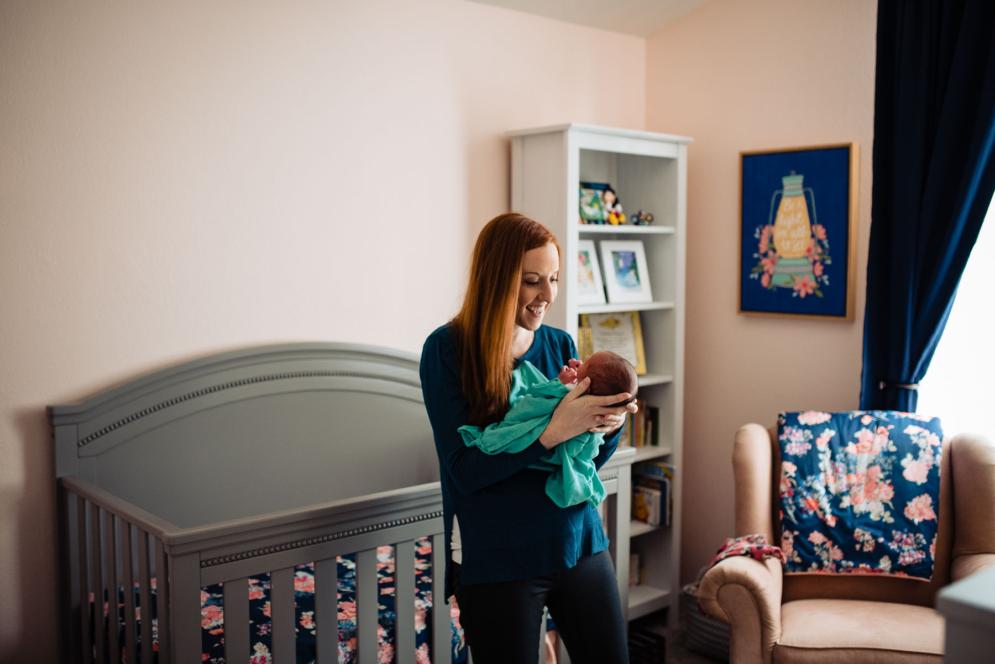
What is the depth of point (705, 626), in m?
2.906
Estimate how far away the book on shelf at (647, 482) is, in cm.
320.5
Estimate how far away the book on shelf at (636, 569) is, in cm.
328.5
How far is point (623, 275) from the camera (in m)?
3.123
